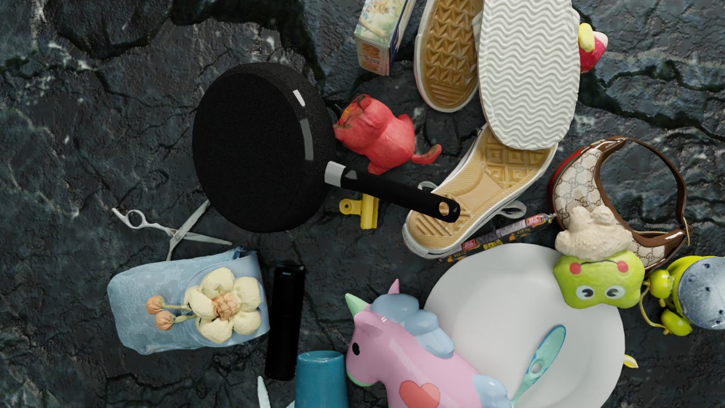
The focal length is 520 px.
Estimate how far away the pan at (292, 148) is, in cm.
58.1
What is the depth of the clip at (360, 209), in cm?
65.3
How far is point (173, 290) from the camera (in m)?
0.573
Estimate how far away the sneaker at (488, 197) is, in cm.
61.1
